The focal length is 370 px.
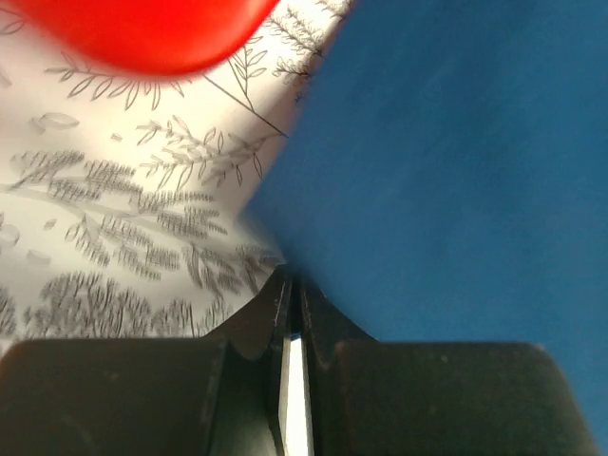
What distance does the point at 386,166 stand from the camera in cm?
15.7

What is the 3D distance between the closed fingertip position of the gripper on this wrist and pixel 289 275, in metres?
0.02

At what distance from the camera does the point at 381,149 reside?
155 millimetres

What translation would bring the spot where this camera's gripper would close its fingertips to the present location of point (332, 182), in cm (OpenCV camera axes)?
(1.6, -3.8, 0.0)

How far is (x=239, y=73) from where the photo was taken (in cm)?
13.1

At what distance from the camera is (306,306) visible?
0.10 metres

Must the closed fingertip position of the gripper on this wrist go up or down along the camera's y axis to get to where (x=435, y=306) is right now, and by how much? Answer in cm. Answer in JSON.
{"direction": "down", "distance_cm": 1.9}

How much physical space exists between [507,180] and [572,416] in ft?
0.58

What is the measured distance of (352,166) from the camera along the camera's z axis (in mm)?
152

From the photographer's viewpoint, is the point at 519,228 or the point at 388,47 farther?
the point at 519,228

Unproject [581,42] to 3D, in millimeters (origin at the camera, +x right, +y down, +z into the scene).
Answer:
(135, -89, 174)

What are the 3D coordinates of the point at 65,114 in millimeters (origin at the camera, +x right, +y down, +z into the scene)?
(-71, -36, 113)

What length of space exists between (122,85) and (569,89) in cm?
20.0

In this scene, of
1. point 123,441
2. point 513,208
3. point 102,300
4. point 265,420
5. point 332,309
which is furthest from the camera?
point 513,208

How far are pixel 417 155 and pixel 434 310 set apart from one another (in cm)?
7.8

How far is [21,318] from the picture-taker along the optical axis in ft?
0.40

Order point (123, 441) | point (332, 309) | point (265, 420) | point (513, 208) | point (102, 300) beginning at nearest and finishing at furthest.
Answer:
point (123, 441) → point (265, 420) → point (332, 309) → point (102, 300) → point (513, 208)

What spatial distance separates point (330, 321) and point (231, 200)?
0.225 ft

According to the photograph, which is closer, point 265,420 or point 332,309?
point 265,420

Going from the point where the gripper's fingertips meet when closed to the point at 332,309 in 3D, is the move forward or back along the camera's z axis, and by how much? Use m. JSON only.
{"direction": "back", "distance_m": 0.050}

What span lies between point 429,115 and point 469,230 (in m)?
0.06

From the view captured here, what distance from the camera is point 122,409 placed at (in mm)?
30

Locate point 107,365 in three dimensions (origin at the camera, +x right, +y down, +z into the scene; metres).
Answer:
(-0.017, 0.012, 0.032)

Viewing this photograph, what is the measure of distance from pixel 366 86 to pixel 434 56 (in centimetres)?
3.4

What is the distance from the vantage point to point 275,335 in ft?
0.27

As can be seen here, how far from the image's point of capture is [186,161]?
13.1cm

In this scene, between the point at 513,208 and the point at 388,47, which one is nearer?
the point at 388,47
